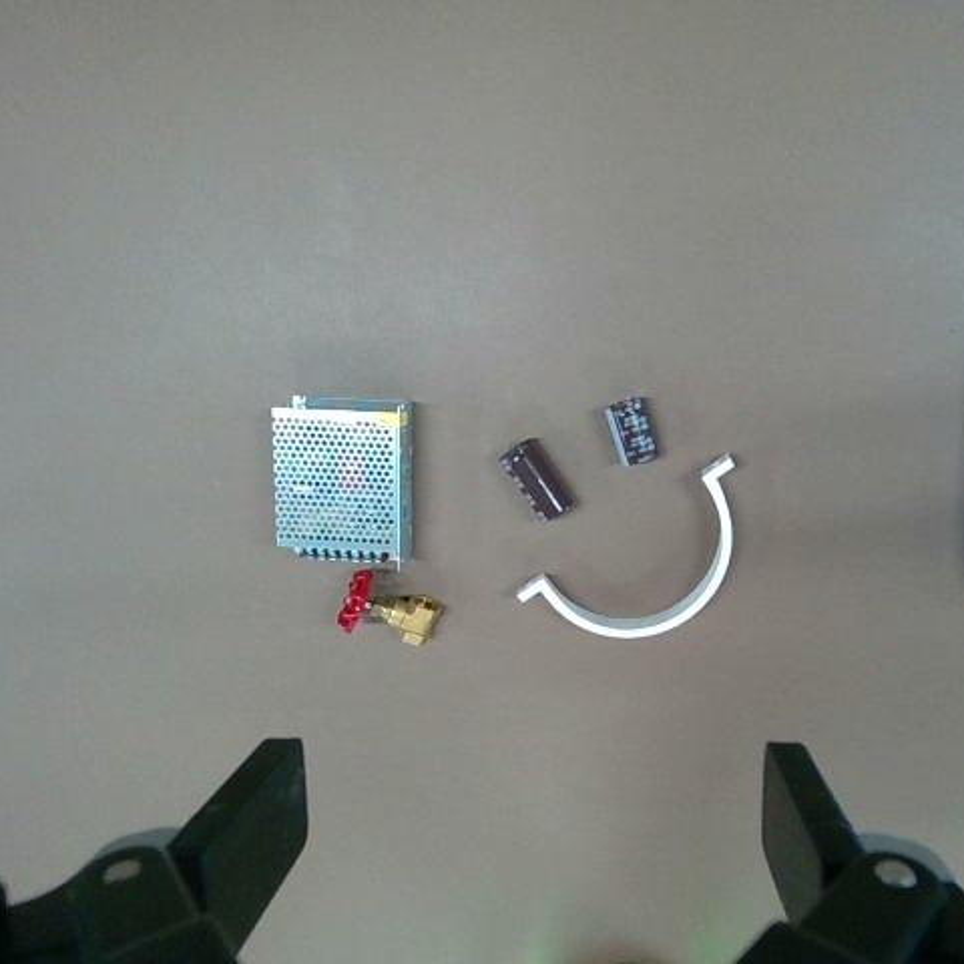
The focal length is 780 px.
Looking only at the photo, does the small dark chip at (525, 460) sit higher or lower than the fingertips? higher
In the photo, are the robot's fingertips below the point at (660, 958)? no
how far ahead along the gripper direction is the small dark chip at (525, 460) 441 mm
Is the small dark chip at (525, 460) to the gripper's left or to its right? left
